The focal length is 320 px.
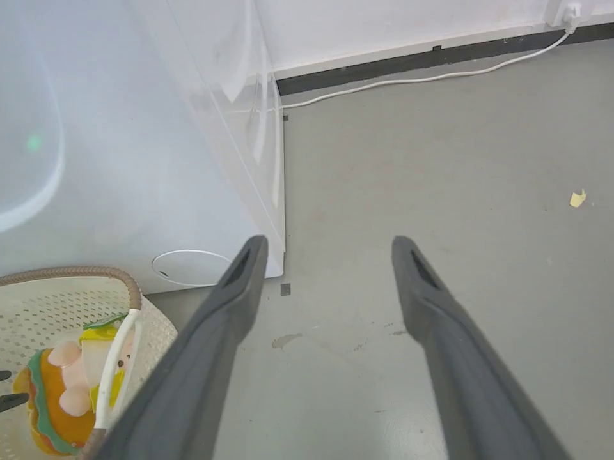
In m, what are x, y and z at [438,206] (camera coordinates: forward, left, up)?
(0.544, -0.232, 0.043)

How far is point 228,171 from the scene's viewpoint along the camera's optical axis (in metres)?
0.307

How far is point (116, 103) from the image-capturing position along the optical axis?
0.234 m

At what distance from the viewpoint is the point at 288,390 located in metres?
0.427

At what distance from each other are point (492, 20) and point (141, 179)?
0.806 metres

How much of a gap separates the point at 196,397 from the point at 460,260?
49.6 centimetres

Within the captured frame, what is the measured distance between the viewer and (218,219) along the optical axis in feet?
1.169

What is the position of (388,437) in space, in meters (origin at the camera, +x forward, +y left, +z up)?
(0.373, -0.098, -0.253)

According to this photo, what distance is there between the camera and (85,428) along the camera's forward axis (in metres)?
0.395

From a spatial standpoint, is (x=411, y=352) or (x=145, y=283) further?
(x=145, y=283)

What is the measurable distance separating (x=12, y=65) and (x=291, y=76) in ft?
2.040

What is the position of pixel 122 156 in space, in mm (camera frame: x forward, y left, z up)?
(276, 161, 64)

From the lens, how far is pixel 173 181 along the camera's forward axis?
30.4 centimetres

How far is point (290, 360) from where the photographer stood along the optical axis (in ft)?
1.472

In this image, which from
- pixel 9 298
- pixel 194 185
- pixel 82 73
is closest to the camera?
pixel 82 73

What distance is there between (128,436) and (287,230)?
20.57 inches

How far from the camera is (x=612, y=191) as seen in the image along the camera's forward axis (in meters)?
0.493

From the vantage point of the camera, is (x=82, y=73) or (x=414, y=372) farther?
(x=414, y=372)

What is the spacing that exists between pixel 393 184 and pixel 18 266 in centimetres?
58.9

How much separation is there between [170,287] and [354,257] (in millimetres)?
296

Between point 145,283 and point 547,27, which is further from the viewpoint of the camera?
point 547,27

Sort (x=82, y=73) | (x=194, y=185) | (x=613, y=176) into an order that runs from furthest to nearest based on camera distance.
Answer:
(x=613, y=176)
(x=194, y=185)
(x=82, y=73)

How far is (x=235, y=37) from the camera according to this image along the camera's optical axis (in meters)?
0.421
